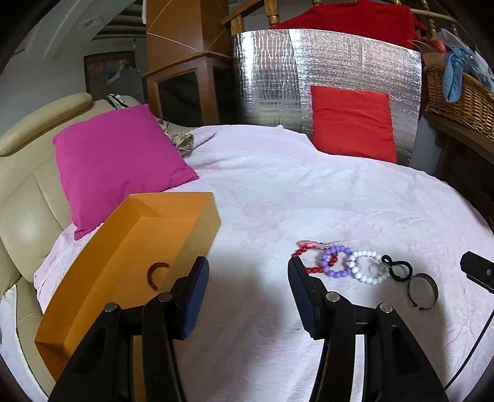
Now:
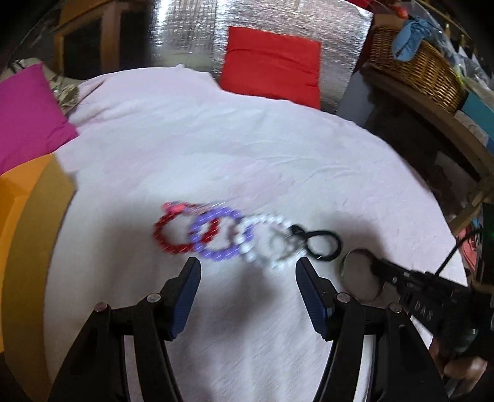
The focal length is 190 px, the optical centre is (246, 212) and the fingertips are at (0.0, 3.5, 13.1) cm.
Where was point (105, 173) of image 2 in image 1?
[244, 214]
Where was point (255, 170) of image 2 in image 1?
[356, 221]
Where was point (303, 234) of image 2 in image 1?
[388, 263]
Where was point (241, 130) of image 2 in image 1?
[342, 189]
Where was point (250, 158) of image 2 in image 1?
[352, 212]
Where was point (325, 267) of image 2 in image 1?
[400, 285]
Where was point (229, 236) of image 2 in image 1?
[343, 263]
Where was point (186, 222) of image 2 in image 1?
[316, 254]
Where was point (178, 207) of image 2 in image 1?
[311, 244]
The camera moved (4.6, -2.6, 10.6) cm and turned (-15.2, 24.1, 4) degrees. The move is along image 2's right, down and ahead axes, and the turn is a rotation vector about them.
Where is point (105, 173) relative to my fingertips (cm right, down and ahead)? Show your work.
In image 1: (244, 214)
Lens distortion: too large to triangulate
Depth by eye ~ 20.7 cm
Right of the camera ~ -19.5 cm
Down from the camera ~ -5.4 cm
Offset = (right, down, depth) - fingertips = (-19.5, -5.4, 20.7) - (0.0, 3.5, 13.1) = (-19.5, -8.9, 7.6) cm
Would the fingertips close on that exact spot? no
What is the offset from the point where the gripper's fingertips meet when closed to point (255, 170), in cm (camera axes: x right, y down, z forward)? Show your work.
In image 1: (356, 221)
Lens distortion: too large to triangulate
Depth by eye ~ 24.4 cm
Right of the camera = (x - centre x) * depth / focal length = (255 - 246) * 24.4 / 190 = 1.2 cm
Down from the camera = (y - centre y) * depth / focal length = (170 - 212) * 24.4 / 190 = -5.4 cm
Offset = (right, down, depth) - fingertips = (1.2, -5.4, 24.4) - (0.0, 3.5, 13.1) = (1.2, -8.9, 11.3) cm
Would the fingertips close on that exact spot? no
